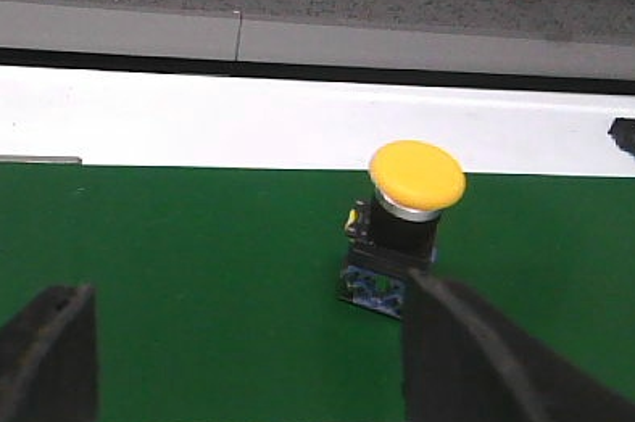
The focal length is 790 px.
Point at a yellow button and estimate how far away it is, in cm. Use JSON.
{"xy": [415, 173], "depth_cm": 32.4}
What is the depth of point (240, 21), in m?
0.580
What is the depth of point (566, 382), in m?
0.084
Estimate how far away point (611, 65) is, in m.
0.634
